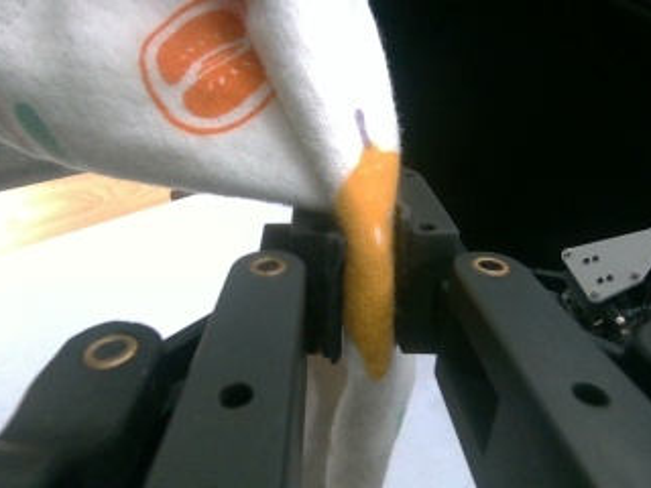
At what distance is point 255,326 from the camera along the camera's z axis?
0.07 m

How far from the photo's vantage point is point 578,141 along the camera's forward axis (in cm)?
104.9

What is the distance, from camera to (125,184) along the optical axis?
509 mm

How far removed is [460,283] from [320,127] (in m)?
0.04

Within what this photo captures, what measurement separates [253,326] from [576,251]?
373 mm

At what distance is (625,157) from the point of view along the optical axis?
3.274ft

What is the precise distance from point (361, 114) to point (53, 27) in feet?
0.22

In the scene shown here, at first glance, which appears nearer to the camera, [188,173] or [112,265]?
[188,173]

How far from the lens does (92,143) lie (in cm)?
9.7

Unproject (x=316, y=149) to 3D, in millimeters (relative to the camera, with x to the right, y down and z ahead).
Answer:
(-2, -19, 90)

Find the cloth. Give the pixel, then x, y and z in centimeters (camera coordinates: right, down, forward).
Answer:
[367,283], at (0.9, 0.8, 9.1)

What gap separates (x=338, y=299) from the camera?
0.09m

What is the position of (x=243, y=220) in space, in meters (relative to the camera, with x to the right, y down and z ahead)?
(-0.094, -0.027, 0.501)

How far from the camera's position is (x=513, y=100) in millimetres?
1111

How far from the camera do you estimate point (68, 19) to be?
91 millimetres

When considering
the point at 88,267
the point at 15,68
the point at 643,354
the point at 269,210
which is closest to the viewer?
the point at 643,354

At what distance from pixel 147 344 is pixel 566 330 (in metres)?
0.06

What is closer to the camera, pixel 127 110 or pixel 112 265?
pixel 127 110
